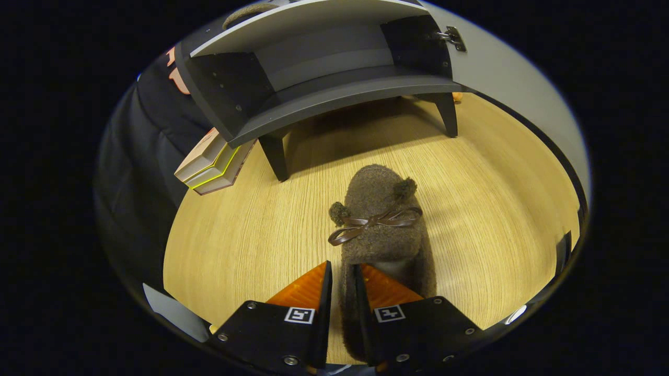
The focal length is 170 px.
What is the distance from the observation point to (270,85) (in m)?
0.33

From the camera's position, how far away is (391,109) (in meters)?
0.32

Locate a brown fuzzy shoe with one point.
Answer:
(381, 224)

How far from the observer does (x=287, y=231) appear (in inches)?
8.18

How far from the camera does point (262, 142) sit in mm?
217

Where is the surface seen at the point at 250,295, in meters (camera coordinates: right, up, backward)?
(-0.115, -0.149, -0.162)

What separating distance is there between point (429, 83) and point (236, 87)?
28.4cm

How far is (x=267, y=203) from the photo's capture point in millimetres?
252

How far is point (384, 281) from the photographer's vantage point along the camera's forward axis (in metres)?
0.10

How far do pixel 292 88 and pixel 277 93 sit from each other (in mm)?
59

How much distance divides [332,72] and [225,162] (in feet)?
1.21

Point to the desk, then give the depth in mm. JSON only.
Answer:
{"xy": [251, 235], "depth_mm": 223}

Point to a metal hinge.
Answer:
[452, 37]

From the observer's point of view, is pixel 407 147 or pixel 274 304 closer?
pixel 274 304

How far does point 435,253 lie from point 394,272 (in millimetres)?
49

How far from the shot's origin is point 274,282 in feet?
0.55

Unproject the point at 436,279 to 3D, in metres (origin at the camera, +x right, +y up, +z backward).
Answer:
(0.089, -0.089, -0.120)

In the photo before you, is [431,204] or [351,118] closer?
[431,204]

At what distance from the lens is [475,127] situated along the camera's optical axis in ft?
0.71

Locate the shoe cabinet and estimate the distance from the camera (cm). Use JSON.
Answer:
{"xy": [324, 78], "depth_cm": 29.6}

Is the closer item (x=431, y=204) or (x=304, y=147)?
(x=431, y=204)
